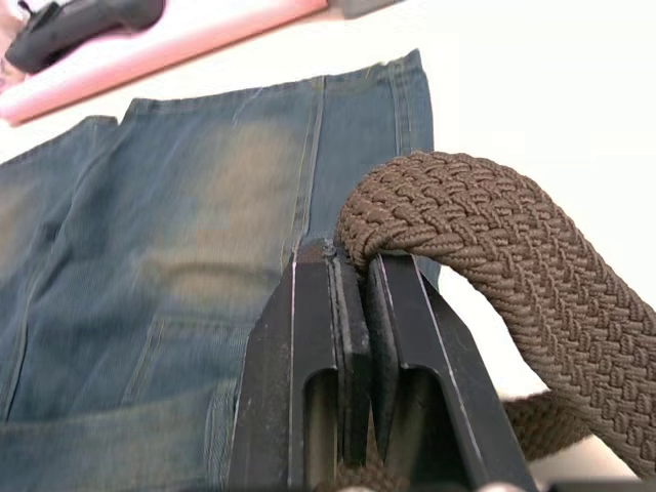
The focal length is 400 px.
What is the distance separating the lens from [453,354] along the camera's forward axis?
6.1cm

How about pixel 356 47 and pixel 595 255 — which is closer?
pixel 595 255

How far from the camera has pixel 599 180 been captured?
7.99 inches

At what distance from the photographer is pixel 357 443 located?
64mm

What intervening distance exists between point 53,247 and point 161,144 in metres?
0.12

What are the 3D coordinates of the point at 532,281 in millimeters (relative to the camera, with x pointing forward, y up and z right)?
(75, -8, 39)

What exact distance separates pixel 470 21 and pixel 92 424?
1.220ft

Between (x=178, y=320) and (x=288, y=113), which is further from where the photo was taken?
(x=288, y=113)

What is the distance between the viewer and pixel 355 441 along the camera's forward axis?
0.06 metres

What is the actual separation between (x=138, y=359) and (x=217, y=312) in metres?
0.05

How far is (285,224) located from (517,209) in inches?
7.06

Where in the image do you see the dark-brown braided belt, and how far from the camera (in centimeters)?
(492, 236), 7.3 centimeters

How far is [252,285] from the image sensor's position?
223 millimetres

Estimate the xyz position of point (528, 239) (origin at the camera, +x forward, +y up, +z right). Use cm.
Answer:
(7.4, 0.0, 3.8)

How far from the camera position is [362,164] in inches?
10.07

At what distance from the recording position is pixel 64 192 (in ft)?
1.17

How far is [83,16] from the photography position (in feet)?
1.43

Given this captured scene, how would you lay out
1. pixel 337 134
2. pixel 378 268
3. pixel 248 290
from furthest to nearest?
pixel 337 134
pixel 248 290
pixel 378 268
